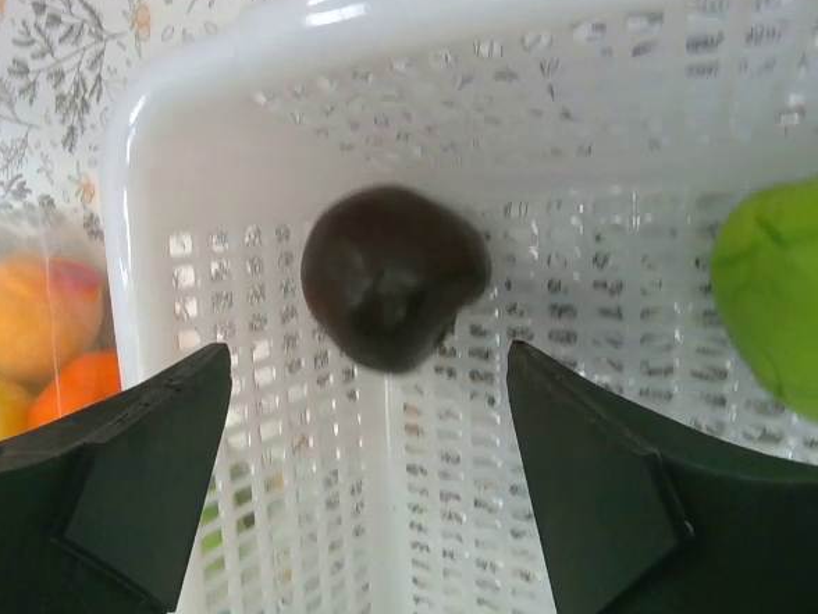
Query: If the photo is rotated 180 degrees, on which side of the green toy fruit seen at <764, 265> does the yellow toy fruit seen at <21, 315> appear, left or right?
Result: Right.
Query: Scanning the photo from its left edge to its right, does the centre come before or after the green toy fruit seen at <764, 265>?
Result: Before.
Query: If the yellow toy fruit seen at <21, 315> were pushed directly toward the centre of the photo, which way would it move in the image, left or right?
Result: Right.
